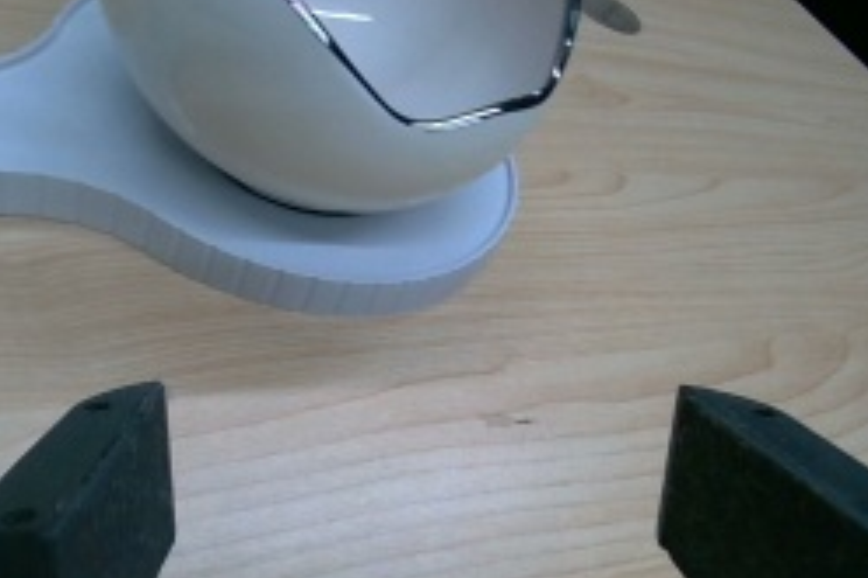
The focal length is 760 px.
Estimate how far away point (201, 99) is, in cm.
18.4
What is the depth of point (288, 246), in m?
0.224
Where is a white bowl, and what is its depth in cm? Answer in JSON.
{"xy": [355, 85], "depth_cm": 17.0}
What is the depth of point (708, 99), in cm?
42.4
